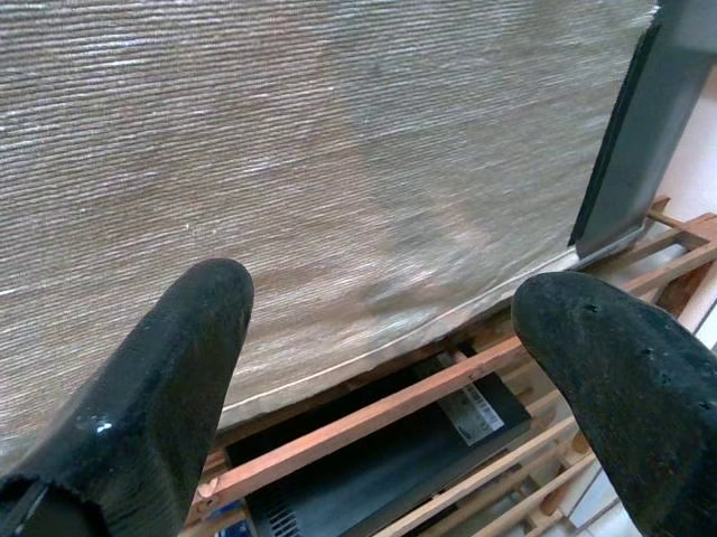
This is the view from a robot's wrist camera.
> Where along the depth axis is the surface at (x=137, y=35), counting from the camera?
11.4 cm
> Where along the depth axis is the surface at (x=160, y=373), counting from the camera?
6.1 cm
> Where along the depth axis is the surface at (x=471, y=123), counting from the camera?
18.3 cm
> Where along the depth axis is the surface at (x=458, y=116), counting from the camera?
17.8 cm
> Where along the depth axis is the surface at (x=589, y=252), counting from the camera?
29.6 cm
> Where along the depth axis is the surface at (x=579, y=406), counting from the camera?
8.3 cm
